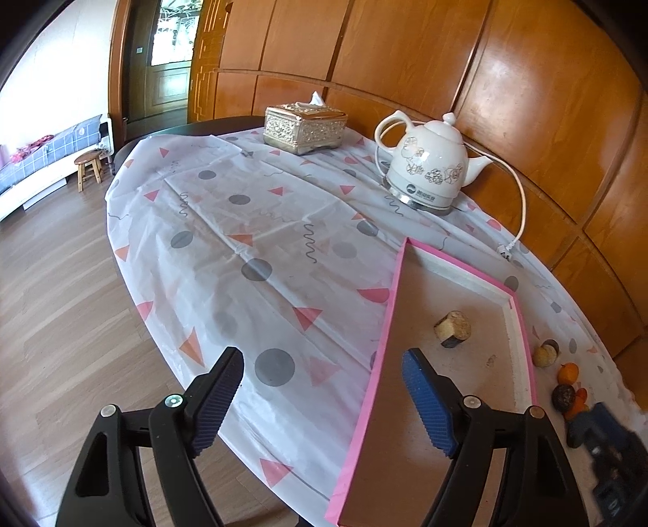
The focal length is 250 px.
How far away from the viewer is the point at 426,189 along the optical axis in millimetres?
399

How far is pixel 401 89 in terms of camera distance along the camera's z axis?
45.4cm

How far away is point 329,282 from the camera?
252mm

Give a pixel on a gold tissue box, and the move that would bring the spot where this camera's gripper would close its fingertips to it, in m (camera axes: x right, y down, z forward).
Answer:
[305,128], offset (-0.034, -0.351, 0.311)

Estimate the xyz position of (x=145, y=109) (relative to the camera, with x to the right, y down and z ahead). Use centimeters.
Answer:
(-260.0, -253.5, 227.5)

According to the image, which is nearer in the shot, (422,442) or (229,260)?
(422,442)

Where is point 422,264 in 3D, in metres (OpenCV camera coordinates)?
(0.129, -0.023, 0.301)

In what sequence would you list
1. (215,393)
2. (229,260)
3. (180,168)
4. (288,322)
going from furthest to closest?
(180,168)
(229,260)
(288,322)
(215,393)

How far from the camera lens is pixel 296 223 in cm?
31.0

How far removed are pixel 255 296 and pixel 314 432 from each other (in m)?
0.127

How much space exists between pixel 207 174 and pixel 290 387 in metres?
0.362

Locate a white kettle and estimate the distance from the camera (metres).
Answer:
(429, 174), 0.378 metres

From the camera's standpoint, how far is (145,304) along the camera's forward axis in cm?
20.5

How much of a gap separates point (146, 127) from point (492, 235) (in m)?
4.107

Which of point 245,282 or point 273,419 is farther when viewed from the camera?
point 245,282

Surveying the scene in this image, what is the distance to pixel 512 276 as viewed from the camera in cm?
32.5

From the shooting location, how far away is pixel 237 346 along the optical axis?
0.611ft

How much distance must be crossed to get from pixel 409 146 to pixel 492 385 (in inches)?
15.71

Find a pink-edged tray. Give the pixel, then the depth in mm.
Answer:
(387, 324), 196 mm

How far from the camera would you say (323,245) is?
292 millimetres
